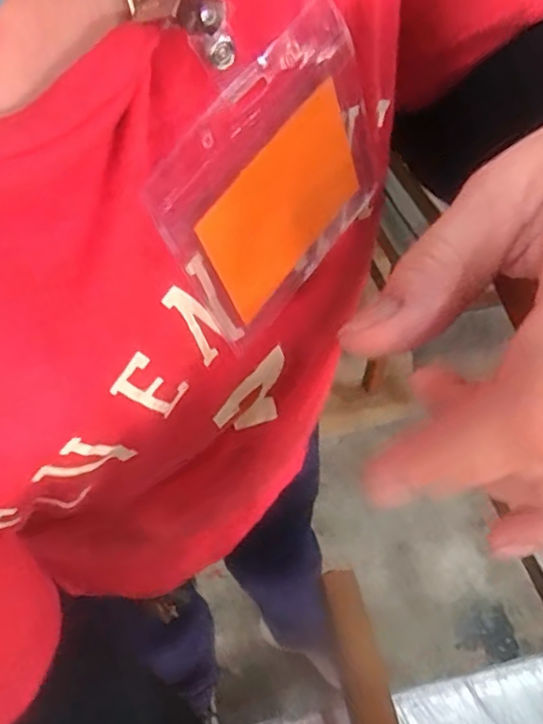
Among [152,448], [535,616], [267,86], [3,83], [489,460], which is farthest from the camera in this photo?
[535,616]

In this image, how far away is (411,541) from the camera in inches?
55.73

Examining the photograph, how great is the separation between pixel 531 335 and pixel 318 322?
16.5 cm

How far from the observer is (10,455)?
0.196m

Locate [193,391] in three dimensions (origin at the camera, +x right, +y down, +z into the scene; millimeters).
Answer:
(-31, 12, 249)

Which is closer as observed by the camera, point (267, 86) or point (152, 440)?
point (267, 86)

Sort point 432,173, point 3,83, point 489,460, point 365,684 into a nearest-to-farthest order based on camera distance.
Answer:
point 489,460
point 3,83
point 432,173
point 365,684

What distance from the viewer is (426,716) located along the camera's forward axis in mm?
575

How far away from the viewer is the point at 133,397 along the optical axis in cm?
21.2

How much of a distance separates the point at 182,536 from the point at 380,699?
25.0 centimetres

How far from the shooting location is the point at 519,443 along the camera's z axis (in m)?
0.123

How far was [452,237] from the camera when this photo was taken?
157 mm

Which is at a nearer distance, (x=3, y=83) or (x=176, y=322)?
(x=3, y=83)

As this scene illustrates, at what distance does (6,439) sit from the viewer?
0.192 m

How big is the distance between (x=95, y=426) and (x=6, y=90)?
4.03 inches

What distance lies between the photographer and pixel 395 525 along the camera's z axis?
143.4 centimetres

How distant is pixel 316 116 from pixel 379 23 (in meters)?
0.047

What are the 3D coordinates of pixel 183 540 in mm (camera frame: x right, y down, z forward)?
(-65, 133, 465)

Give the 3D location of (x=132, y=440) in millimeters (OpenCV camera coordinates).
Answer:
(-52, 30, 236)

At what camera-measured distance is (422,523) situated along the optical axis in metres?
1.420

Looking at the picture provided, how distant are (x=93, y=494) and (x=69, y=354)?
9.2cm

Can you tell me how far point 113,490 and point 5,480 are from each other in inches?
2.96

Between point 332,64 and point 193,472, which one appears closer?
point 332,64
